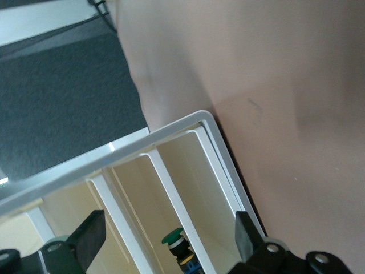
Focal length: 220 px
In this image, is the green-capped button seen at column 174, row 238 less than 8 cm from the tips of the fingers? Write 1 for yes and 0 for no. 0
